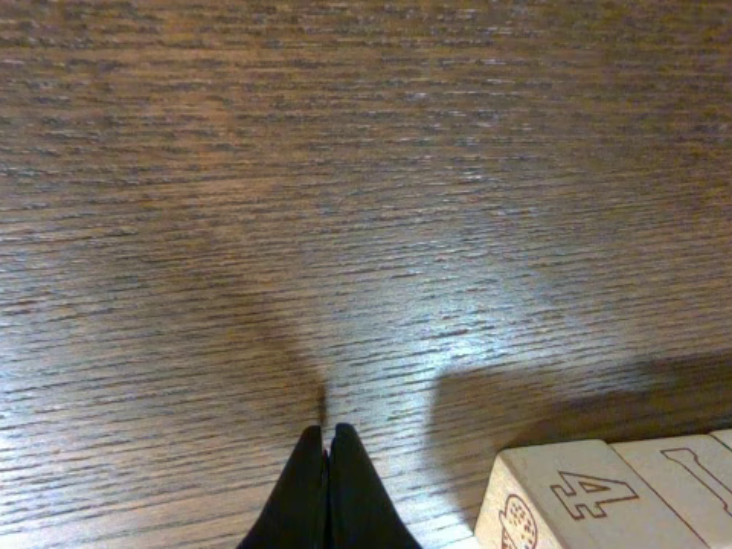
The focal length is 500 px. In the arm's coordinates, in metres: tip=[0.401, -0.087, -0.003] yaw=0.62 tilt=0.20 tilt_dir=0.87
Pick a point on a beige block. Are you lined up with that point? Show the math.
Beige block: pixel (568, 497)
Spot straight below the gripper: (323, 428)
Gap right in the image ≈ 0.049 m
Gap up in the image ≈ -0.014 m
Image right, in the arm's axes = (cos(yaw), sin(yaw)) = (cos(0.62), sin(0.62)) = (0.814, 0.581)
Image up, in the arm's axes = (-sin(yaw), cos(yaw)) = (-0.581, 0.814)
Move = gap right · image right + gap up · image up = 0.049 · (0.814, 0.581) + (-0.014) · (-0.581, 0.814) = (0.048, 0.017) m
Target = tip + move = (0.401, -0.087) + (0.048, 0.017) = (0.449, -0.070) m
Length of the move = √(0.048² + 0.017²) = 0.051 m
Lined up (within 0.02 m)? 0.051 ≥ 0.02, so no
